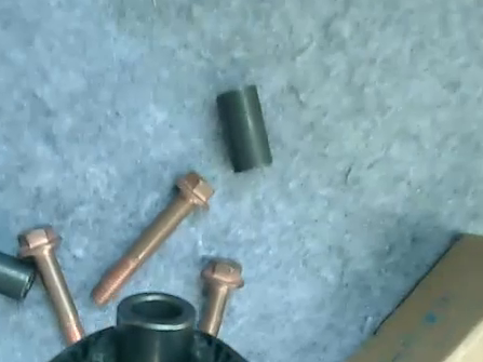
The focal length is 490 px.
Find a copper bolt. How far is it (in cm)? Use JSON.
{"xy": [197, 191], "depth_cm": 21.3}
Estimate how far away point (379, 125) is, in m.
0.23
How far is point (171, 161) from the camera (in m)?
0.22
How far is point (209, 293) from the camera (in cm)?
23.0
